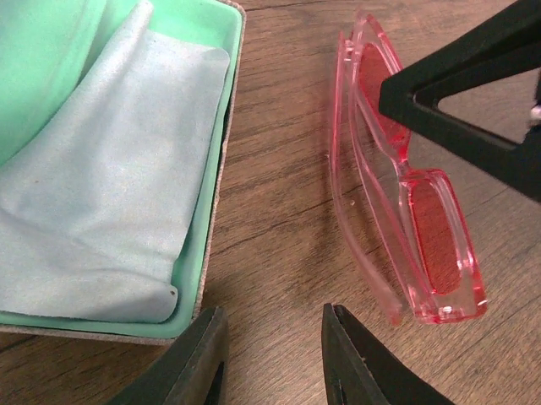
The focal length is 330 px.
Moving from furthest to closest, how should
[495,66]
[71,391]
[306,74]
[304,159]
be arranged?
[306,74]
[304,159]
[495,66]
[71,391]

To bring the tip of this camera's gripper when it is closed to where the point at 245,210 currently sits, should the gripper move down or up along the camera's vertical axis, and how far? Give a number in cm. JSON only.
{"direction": "up", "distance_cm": 3.2}

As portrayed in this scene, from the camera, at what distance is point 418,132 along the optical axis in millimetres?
128

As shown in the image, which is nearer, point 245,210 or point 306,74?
point 245,210

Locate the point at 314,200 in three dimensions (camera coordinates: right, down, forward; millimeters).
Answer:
(19, -2, 158)

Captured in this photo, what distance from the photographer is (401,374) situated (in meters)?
0.057

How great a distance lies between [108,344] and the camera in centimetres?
11.0

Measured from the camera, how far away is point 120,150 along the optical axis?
12.9 cm

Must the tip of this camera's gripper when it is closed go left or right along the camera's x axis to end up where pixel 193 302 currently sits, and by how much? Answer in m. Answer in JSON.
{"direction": "left", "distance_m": 0.027}

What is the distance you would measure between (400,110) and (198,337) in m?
0.115

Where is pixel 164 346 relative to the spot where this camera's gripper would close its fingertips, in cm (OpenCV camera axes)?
(-3.9, 1.5, 2.0)

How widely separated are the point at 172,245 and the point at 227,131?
0.171 ft

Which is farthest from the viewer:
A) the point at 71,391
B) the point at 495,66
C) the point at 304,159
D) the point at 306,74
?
the point at 306,74

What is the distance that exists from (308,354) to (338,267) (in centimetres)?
3.9

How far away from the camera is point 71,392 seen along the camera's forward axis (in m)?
0.102

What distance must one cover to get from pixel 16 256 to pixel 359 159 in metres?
0.149

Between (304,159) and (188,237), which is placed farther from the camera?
(304,159)

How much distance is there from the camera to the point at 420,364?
0.143 m

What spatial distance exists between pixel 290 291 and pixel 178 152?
0.244 feet

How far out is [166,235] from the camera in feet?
0.395

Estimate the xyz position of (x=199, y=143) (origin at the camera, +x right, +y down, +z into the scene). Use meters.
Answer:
(-0.031, -0.026, 0.139)

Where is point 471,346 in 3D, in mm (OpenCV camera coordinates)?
(93, 67, 154)

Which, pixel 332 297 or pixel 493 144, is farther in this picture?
pixel 332 297

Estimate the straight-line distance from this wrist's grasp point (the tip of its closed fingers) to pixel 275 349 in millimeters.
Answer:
38

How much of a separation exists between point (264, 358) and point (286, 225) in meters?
0.055

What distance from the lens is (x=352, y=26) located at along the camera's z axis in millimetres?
220

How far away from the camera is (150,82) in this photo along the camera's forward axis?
14.8cm
